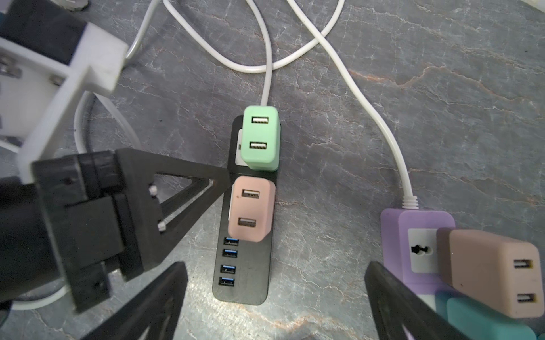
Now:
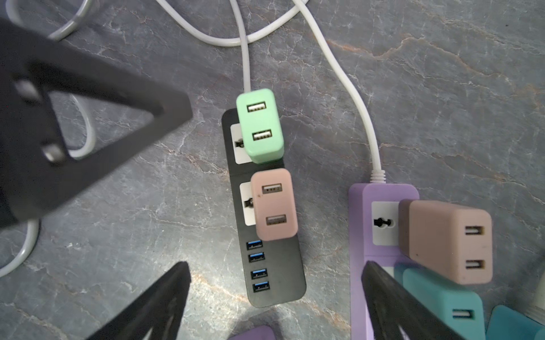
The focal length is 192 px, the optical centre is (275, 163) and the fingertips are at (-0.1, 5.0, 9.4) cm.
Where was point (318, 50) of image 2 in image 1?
[342, 80]
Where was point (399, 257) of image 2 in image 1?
[439, 285]
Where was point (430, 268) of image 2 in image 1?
[477, 299]
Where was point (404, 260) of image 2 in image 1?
[445, 289]
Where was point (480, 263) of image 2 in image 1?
[531, 296]
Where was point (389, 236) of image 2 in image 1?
[428, 263]
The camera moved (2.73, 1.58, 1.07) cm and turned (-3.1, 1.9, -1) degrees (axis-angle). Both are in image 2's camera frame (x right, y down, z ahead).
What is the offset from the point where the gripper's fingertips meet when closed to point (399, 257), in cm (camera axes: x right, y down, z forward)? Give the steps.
Match in image 1: (439, 285)
Lens distortion: small
Without the rotation = (439, 285) rotated by (3.1, -1.9, 1) degrees = (421, 271)
Disparity in x = 421 - 399 = 22 px
Pixels from centre = 421 - 275 = 146 px
Depth = (focal length · move right - pixels from centre · move ahead) / disparity = (192 · 2.73 - 146 · 1.07) / 22 = (524.16 - 156.22) / 22 = 367.94 / 22 = 16.7 cm
Right of the camera ≈ 10.8 cm
Down from the camera ≈ 7.7 cm
Offset = (right, down, depth) - fingertips = (10.8, 7.7, 16.7) - (-0.1, 5.0, 9.4) = (10.9, 2.7, 7.3) cm
Between the fingers? no
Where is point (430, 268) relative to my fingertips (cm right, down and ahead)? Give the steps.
Match in image 1: (477, 299)
Lens distortion: small
Without the rotation = (477, 299) rotated by (3.1, -1.9, 1) degrees = (455, 283)
Disparity in x = 455 - 430 = 25 px
Pixels from centre = 455 - 275 = 180 px
Depth = (focal length · move right - pixels from centre · move ahead) / disparity = (192 · 2.73 - 180 · 1.07) / 25 = (524.16 - 192.6) / 25 = 331.56 / 25 = 13.3 cm
Right of the camera ≈ 10.8 cm
Down from the camera ≈ 6.9 cm
Offset = (right, down, depth) - fingertips = (10.8, 6.9, 13.3) - (-0.1, 5.0, 9.4) = (10.9, 1.9, 3.9) cm
Between the fingers? no
